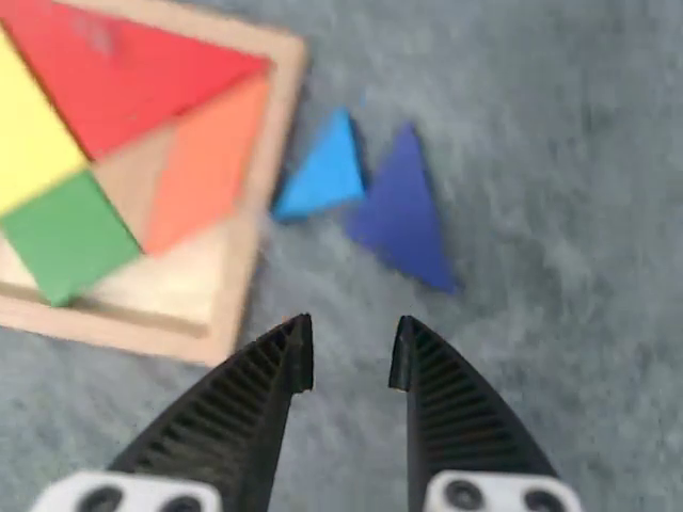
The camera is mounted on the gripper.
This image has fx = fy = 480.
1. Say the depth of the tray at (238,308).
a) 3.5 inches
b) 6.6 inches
b)
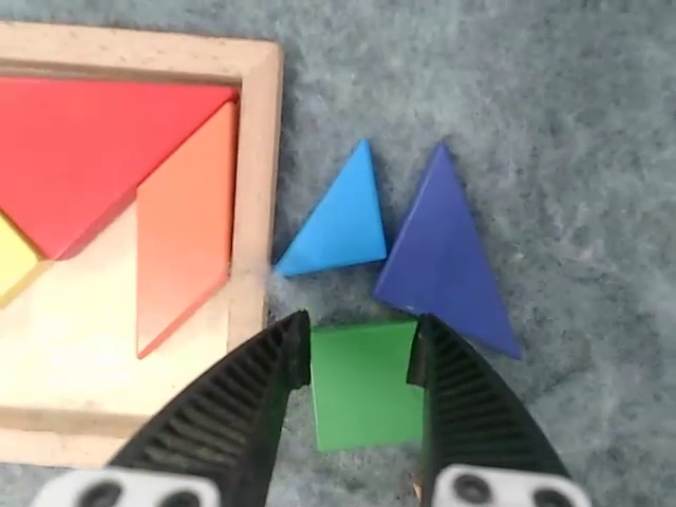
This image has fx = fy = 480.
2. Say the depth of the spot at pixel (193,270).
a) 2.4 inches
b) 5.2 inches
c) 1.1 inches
b)
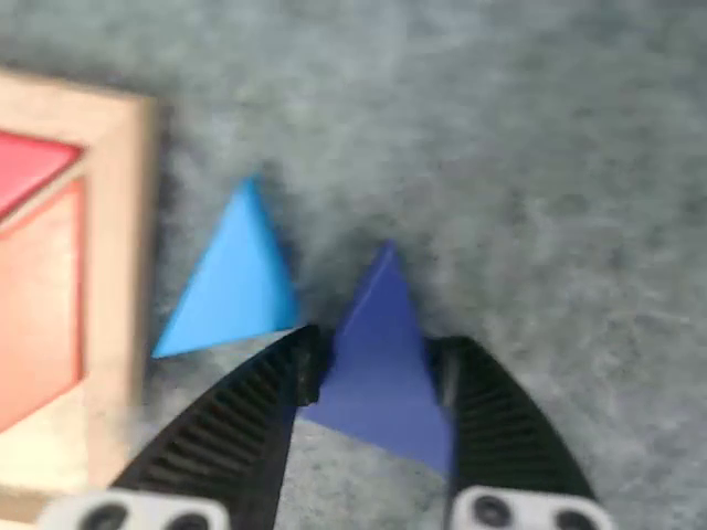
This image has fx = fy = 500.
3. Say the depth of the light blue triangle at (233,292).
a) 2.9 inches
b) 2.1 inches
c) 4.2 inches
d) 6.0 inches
c)
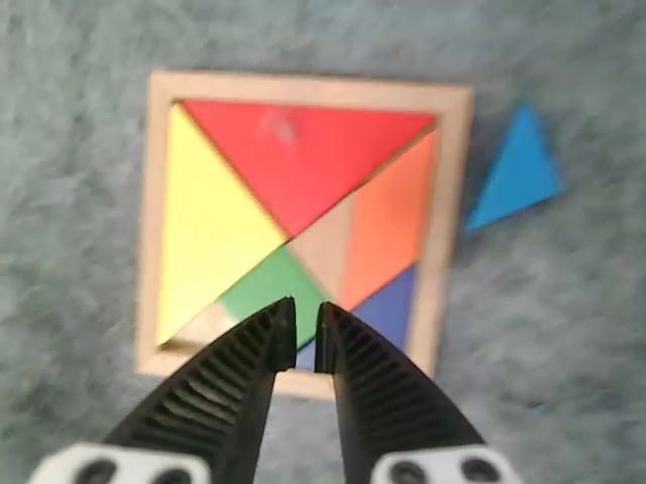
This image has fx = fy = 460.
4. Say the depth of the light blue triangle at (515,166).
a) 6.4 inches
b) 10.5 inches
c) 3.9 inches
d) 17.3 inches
a)
